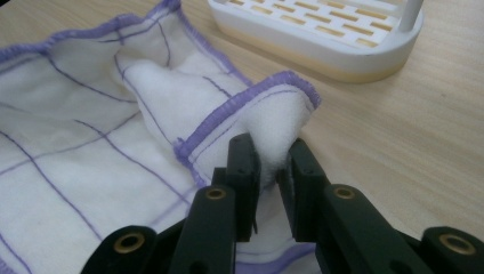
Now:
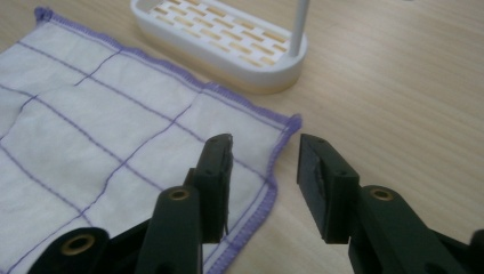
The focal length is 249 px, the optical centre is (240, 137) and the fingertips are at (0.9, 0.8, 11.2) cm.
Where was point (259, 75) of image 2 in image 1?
[360, 59]
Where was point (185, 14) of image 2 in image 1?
[263, 1]
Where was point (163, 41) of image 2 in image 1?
[241, 33]
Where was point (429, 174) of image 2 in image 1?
out of view
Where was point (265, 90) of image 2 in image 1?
[365, 78]
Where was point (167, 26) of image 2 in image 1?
[246, 15]
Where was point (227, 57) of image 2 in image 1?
[318, 41]
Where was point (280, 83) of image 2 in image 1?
[386, 68]
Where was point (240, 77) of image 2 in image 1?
[333, 63]
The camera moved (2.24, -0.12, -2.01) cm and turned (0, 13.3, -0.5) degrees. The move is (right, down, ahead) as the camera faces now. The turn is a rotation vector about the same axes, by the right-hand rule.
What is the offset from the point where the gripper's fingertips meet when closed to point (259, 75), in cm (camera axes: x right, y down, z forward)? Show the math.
Same point in image 1: (360, 59)
Lens distortion: small
Corrected for the turn = (360, 59) rotated by (0, -13.3, 0.5) degrees = (295, 66)
Shift in x = 295 - 259 = 36 px
Pixels from centre = 295 - 240 = 55 px
Depth = (focal length × move right - pixels from centre × move ahead) / shift = (249 × 2.24 - 55 × (-2.01)) / 36 = (557.76 - (-110.55)) / 36 = 668.31 / 36 = 18.6 cm
Right of the camera = (x - centre x) × depth / focal length = (259 - 240) × 18.6 / 249 = 1.4 cm
Down from the camera = (y - centre y) × depth / focal length = (75 - 137) × 18.6 / 249 = -4.6 cm
Offset = (right, down, depth) - fingertips = (1.4, -4.6, 18.6) - (0.9, 0.8, 11.2) = (0.5, -5.4, 7.4) cm
Would the fingertips close on that exact spot? no
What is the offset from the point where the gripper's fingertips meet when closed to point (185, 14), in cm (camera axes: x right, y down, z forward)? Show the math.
Same point in image 1: (263, 1)
Lens distortion: small
Corrected for the turn = (263, 1) rotated by (0, -13.3, 0.5) degrees = (206, 0)
Shift in x = 206 - 185 = 21 px
Pixels from centre = 206 - 240 = -34 px
Depth = (focal length × move right - pixels from centre × move ahead) / shift = (249 × 2.24 - (-34) × (-2.01)) / 21 = (557.76 - 68.34) / 21 = 489.42 / 21 = 23.3 cm
Right of the camera ≈ -5.2 cm
Down from the camera ≈ -11.7 cm
Offset = (right, down, depth) - fingertips = (-5.2, -11.7, 23.3) - (0.9, 0.8, 11.2) = (-6.1, -12.5, 12.1) cm
Would the fingertips close on that exact spot? no
